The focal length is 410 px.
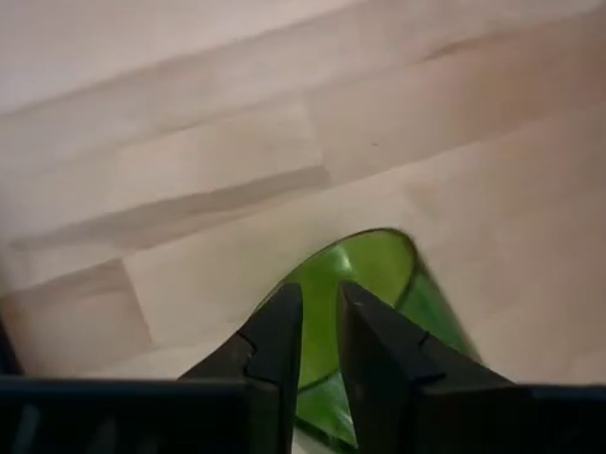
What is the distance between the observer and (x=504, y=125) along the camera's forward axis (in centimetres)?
21.7

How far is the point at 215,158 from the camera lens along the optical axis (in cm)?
18.4

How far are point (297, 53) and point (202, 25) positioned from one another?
0.044 metres

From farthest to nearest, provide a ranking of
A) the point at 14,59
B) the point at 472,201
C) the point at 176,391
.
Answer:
the point at 472,201
the point at 14,59
the point at 176,391

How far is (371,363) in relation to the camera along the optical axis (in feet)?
0.252

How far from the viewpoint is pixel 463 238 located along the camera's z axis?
0.217 meters

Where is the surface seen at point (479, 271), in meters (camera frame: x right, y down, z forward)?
(0.093, 0.024, 0.221)

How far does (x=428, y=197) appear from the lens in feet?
0.692

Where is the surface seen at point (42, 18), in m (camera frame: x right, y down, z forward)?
(-0.110, -0.088, 0.166)

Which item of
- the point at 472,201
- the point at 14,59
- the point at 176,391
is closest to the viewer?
the point at 176,391

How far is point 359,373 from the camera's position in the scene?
3.29 inches

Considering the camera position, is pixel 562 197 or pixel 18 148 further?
pixel 562 197

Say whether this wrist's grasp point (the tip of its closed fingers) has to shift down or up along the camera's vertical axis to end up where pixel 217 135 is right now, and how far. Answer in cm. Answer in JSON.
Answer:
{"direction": "up", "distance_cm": 6.2}

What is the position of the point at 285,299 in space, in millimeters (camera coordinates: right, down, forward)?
(-4, 16, 91)

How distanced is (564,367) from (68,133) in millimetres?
285

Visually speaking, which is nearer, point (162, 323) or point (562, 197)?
point (162, 323)

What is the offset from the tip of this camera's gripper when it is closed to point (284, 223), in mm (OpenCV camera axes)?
(-13, -22, 84)

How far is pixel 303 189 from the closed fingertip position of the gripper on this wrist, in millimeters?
93

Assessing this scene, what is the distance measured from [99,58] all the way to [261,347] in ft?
0.525

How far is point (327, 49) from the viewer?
0.634ft

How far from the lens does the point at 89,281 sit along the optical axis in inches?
6.94

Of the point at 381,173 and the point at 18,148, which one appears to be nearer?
the point at 18,148

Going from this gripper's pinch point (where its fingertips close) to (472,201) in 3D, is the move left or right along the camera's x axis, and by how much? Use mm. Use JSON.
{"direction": "right", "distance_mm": 84}

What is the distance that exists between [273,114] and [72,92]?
8.7 centimetres

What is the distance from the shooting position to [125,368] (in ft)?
0.598

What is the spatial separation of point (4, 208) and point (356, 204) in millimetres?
157
